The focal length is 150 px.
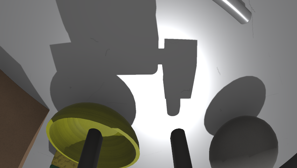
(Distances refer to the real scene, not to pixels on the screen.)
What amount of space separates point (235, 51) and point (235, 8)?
0.04 meters

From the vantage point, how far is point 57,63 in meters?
0.10

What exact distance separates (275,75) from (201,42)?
90mm

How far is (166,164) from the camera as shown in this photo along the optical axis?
7.42 inches

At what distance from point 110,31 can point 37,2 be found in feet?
0.20

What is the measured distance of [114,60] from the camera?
10.4 centimetres

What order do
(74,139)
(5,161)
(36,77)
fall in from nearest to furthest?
1. (5,161)
2. (36,77)
3. (74,139)

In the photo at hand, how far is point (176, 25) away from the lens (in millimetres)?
90

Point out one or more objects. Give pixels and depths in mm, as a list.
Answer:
- bowl (77, 130): 136 mm
- ball (244, 144): 92 mm

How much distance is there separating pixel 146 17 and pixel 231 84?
86mm

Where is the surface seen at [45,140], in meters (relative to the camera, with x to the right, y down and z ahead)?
(-0.143, 0.079, 0.167)

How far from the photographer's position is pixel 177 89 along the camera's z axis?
0.386ft

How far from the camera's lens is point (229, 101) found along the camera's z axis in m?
0.13

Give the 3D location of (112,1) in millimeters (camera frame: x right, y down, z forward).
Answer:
(-22, -50, 82)

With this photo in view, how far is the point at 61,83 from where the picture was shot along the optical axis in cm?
11.4

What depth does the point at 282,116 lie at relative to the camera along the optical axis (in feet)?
0.47

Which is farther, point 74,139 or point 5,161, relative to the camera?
point 74,139
